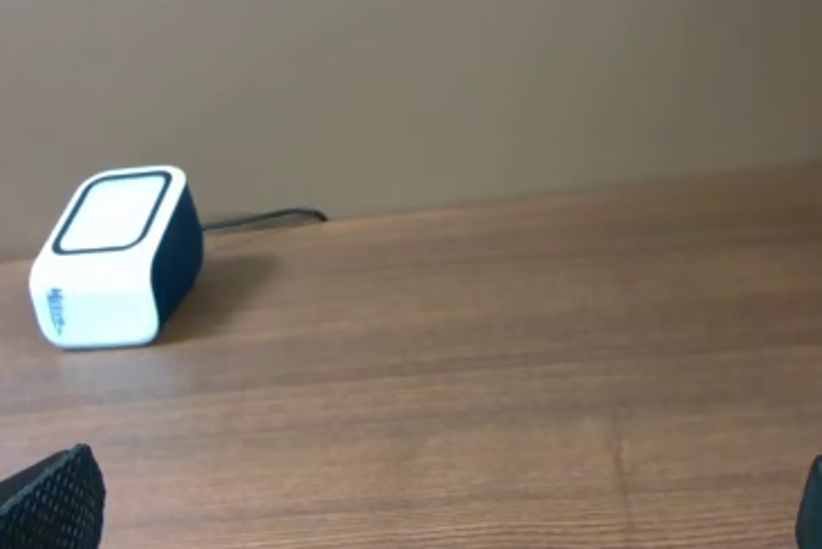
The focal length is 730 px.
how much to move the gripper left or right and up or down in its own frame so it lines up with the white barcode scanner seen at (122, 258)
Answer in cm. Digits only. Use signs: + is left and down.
[22.0, 15.1]
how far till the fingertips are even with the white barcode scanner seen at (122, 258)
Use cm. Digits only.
35.3
